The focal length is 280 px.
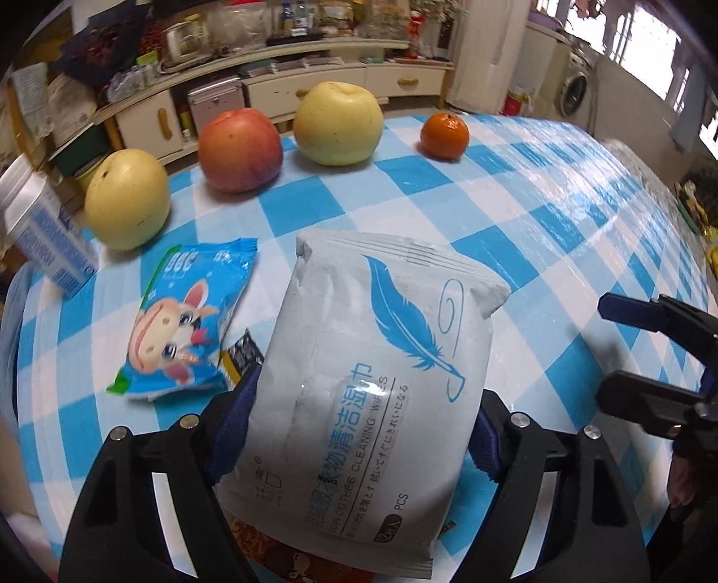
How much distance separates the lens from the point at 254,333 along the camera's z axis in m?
0.149

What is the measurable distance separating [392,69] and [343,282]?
4.829 ft

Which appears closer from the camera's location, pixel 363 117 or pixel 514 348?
pixel 514 348

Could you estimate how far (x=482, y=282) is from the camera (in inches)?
3.78

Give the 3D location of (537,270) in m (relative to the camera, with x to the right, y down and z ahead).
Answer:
(0.147, -0.018, 0.185)

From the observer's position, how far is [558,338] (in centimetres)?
15.5

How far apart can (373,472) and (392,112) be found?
1.597m

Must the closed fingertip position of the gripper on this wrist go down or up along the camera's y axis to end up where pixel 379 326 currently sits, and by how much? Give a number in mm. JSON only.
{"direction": "up", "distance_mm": 24}

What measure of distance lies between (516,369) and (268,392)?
14.2 cm

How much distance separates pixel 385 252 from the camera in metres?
0.104

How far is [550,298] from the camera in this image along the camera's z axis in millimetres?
172

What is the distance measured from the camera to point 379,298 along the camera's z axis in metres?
0.094

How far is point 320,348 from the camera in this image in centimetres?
8.8

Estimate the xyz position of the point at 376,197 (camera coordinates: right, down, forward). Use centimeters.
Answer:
(1.8, -7.7, 21.4)

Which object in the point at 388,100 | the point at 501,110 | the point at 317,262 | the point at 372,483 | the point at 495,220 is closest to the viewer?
the point at 372,483

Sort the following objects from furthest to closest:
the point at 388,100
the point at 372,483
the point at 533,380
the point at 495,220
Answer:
the point at 388,100, the point at 495,220, the point at 533,380, the point at 372,483

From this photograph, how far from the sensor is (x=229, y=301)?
0.138 m

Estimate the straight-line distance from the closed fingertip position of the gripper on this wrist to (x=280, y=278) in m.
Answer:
0.074

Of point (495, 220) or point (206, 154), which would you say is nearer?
point (206, 154)

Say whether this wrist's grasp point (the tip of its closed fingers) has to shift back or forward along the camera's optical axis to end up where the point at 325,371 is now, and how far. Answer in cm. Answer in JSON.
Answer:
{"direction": "back", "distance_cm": 4.6}

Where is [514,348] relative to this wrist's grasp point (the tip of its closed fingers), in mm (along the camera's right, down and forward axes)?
(101, 0, 20)

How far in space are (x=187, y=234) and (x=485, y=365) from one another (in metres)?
0.217

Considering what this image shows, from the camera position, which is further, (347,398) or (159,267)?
(159,267)

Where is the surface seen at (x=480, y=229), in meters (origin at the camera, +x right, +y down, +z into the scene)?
(0.102, -0.051, 0.203)

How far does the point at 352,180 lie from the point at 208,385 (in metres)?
0.192

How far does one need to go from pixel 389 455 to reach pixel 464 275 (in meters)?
0.069

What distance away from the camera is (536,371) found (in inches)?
5.60
